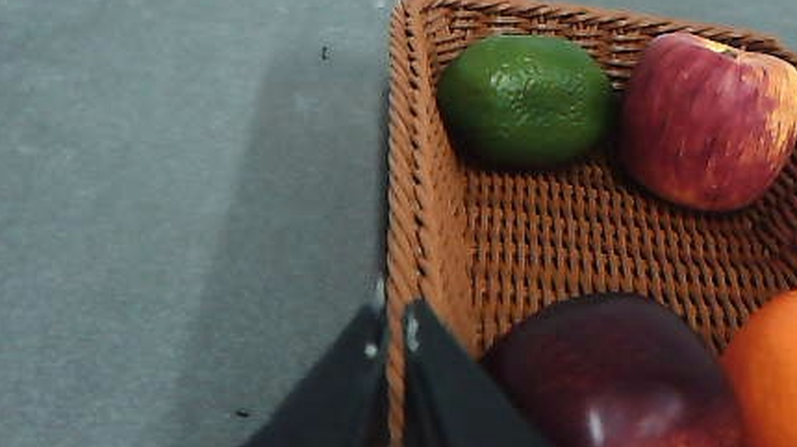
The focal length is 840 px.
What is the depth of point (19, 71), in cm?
41.0
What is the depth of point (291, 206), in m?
0.348
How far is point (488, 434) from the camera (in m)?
0.088
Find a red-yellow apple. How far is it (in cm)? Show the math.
Position in the image: (708, 108)
Endpoints: (686, 204), (729, 46)
Span in the image = sqrt((729 - 686)^2 + (204 - 46)^2) = 164 px
True span ≈ 6.7 cm
Distance = focal length * true span / span in the image = 840 * 6.7 / 164 = 34.3 cm
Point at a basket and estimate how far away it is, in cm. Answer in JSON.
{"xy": [492, 245], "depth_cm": 32.7}
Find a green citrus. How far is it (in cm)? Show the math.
Position in the image: (523, 99)
Endpoints: (525, 36), (525, 167)
Span in the image = 167 - 36 = 131 px
True span ≈ 5.7 cm
Distance = focal length * true span / span in the image = 840 * 5.7 / 131 = 36.5 cm
